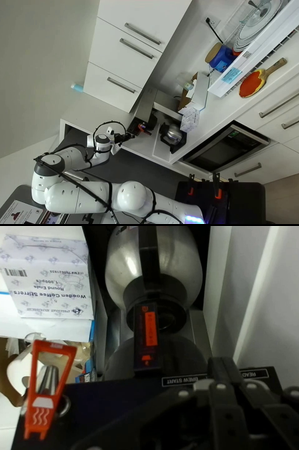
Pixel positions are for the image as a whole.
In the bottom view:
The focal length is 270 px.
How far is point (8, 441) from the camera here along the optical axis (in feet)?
2.550

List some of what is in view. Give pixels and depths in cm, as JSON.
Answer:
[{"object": "black brew basket", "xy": [176, 360], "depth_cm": 29.2}, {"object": "orange-red tap lever", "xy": [39, 412], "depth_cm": 17.4}, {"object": "steel coffee pot", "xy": [154, 261], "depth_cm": 34.3}]

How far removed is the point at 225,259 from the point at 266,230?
0.653ft

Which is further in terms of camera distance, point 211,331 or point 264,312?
point 211,331

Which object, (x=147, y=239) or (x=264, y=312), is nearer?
(x=147, y=239)

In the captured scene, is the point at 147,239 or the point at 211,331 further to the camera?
the point at 211,331

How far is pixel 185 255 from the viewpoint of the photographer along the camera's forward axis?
0.428 m

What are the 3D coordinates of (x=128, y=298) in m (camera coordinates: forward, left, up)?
(0.409, 0.031, 0.059)

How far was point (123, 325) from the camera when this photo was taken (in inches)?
20.47

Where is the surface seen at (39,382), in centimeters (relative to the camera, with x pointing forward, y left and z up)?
(18.4, 7.2, -3.0)

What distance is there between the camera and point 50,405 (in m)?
0.176

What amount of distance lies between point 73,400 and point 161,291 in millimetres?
212

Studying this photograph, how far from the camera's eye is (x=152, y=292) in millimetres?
381

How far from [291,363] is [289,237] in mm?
156

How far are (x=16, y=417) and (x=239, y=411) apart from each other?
2.800ft

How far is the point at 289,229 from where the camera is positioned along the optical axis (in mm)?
305

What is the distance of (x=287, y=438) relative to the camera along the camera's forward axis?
0.269 ft

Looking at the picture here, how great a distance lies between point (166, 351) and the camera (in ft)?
0.978
